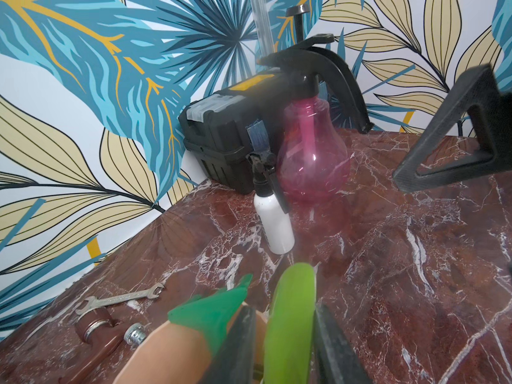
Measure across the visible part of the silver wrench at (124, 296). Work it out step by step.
Physical size ≈ 13.3 cm
Edge pixels: (85, 305), (163, 288)
Size in the image = √((163 − 85)² + (305 − 288)²) = 80 px
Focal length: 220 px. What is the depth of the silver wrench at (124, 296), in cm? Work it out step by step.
Distance = focal length × physical size / size in the image = 220 × 13.3 / 80 = 36.6 cm
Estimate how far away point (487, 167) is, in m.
0.14
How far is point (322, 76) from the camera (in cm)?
31.0
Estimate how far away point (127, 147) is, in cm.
47.5
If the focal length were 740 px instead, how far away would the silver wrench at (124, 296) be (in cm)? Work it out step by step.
Distance = focal length × physical size / size in the image = 740 × 13.3 / 80 = 123.0 cm
